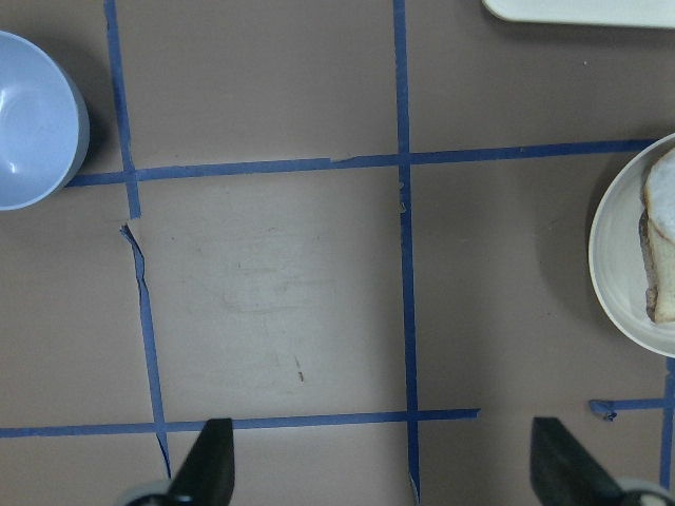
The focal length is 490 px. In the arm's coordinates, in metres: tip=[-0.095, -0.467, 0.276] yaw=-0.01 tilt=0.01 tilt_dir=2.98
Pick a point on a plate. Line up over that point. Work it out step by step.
Plate: pixel (615, 252)
Where the gripper would land: (358, 283)
Gap right in the image ≈ 0.225 m
Gap up in the image ≈ 0.025 m
Image right, in the arm's axes = (cos(yaw), sin(yaw)) = (cos(-0.01), sin(-0.01)) = (1.000, -0.010)
Image up, in the arm's axes = (-sin(yaw), cos(yaw)) = (0.010, 1.000)
Move = gap right · image right + gap up · image up = 0.225 · (1.000, -0.010) + 0.025 · (0.010, 1.000) = (0.225, 0.023) m
Target = tip + move = (-0.095, -0.467) + (0.225, 0.023) = (0.130, -0.444) m
Length of the move = √(0.225² + 0.023²) = 0.226 m
Lined up to begin with (within 0.02 m)? 0.226 ≥ 0.02, so no
